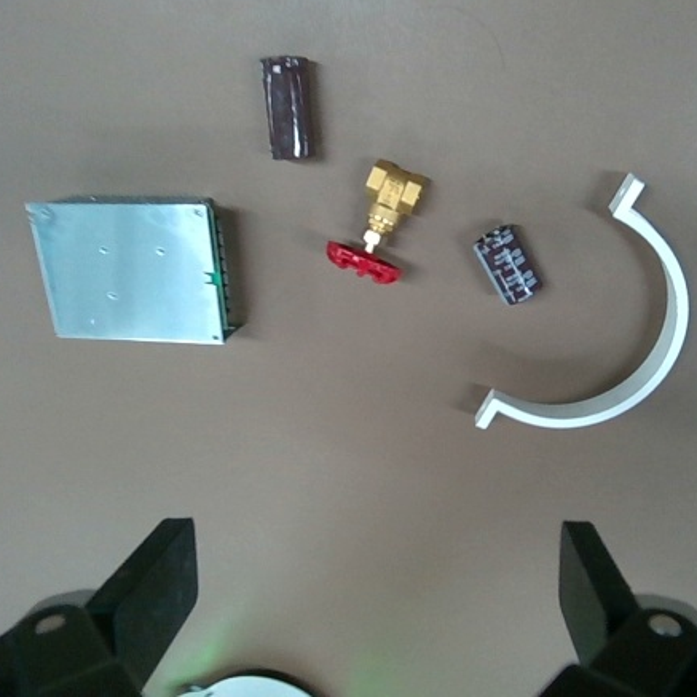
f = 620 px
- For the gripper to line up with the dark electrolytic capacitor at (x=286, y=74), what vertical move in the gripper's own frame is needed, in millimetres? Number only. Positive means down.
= -195
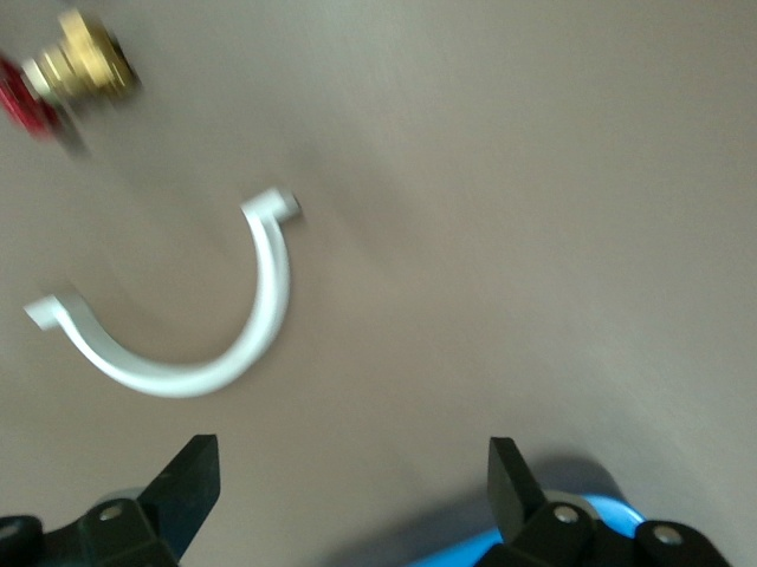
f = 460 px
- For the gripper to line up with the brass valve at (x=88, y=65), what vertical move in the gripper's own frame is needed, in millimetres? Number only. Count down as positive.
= -186
